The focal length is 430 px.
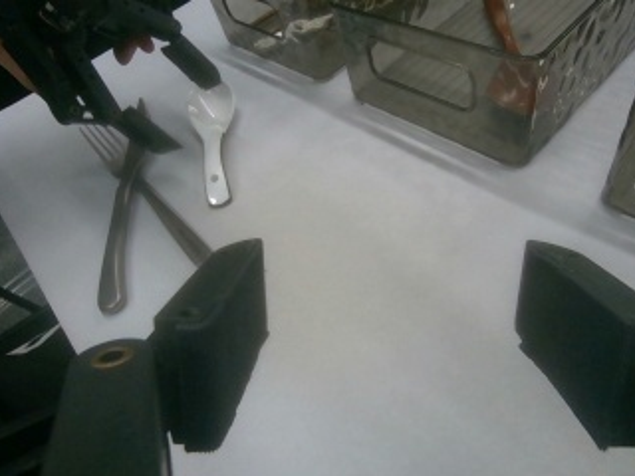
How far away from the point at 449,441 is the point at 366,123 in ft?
0.733

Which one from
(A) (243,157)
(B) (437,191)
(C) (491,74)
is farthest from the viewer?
(A) (243,157)

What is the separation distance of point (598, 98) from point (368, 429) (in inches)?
10.17

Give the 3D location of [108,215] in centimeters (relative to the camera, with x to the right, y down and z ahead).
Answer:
(-15.7, -1.7, 33.7)

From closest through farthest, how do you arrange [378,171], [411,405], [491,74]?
1. [411,405]
2. [491,74]
3. [378,171]

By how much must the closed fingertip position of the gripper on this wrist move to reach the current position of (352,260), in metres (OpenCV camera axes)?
(0.003, 0.007, 0.141)

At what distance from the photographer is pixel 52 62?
10.36 inches

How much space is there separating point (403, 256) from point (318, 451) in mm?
110

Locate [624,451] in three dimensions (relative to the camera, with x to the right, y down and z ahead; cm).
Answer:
(12.2, 8.5, 16.1)

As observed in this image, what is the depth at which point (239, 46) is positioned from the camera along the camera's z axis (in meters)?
0.436

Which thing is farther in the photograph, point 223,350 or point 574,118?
point 574,118

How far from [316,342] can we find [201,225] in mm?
126

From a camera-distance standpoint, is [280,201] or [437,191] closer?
[437,191]

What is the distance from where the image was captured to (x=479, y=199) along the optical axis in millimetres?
253

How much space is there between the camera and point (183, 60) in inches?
12.79

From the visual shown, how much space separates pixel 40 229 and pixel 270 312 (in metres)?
0.218

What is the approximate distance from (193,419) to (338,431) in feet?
0.469

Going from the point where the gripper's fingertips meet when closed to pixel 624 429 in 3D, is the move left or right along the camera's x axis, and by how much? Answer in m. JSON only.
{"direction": "right", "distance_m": 0.033}

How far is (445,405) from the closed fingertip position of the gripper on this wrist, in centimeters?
11.3

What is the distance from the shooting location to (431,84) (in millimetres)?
279

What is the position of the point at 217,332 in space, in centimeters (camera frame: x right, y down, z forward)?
(-1.6, 1.5, 7.0)

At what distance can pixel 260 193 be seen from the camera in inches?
12.06

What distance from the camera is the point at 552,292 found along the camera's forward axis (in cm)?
8.3

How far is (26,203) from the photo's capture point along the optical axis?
0.373 meters

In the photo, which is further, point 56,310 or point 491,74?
point 56,310

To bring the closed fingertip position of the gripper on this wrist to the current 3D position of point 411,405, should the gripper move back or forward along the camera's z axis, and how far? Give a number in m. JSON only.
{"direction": "forward", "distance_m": 0.084}

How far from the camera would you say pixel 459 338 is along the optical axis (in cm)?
20.7
